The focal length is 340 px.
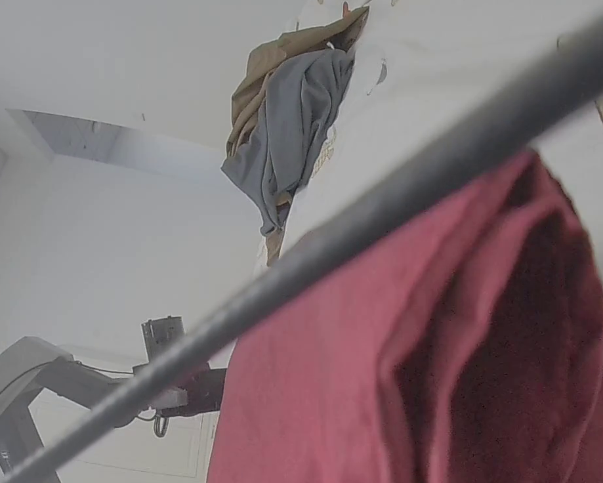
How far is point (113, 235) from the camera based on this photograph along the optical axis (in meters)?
2.902

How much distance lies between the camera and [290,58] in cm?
59.1

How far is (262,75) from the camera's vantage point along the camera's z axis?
2.041 ft

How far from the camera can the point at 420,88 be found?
0.224 metres

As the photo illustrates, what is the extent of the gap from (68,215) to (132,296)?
3.200ft

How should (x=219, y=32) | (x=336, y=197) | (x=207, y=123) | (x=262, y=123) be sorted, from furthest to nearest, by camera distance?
(x=207, y=123)
(x=219, y=32)
(x=262, y=123)
(x=336, y=197)

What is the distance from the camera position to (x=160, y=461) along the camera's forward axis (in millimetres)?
2150

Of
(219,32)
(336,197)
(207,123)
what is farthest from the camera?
(207,123)

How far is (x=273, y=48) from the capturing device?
0.598m

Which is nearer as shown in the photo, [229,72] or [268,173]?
[268,173]

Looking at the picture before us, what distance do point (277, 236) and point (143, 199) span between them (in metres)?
2.791

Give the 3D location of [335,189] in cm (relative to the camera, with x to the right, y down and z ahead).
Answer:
(3.5, -5.6, 37.0)

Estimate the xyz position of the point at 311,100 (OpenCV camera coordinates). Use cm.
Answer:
(1.1, -21.3, 51.7)

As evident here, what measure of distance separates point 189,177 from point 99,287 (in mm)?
1263

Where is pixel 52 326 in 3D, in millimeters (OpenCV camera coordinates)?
(-2091, 571, 2500)

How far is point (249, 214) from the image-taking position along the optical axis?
3257 mm

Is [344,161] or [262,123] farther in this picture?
[262,123]

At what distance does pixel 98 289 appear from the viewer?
8.915 feet

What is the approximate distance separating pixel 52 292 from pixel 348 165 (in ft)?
10.383

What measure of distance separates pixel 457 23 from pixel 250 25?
1.357 meters

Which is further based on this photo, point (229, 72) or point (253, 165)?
point (229, 72)

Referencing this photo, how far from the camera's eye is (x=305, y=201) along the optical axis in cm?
51.8

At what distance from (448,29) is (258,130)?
16.17 inches
